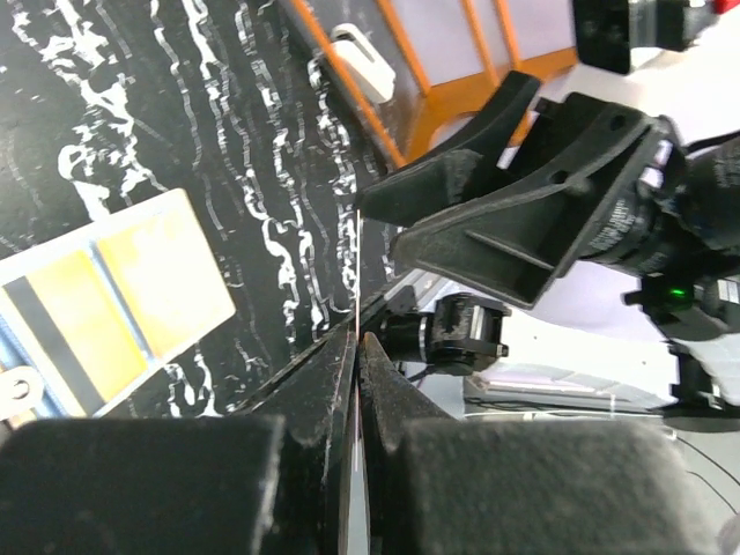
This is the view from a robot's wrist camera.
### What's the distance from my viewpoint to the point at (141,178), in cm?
30.3 cm

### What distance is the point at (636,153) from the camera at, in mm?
194 mm

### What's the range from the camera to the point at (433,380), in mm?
726 mm

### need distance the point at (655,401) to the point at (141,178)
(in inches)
21.0 in

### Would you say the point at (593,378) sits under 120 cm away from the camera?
yes

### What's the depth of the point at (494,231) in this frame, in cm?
20.8 cm

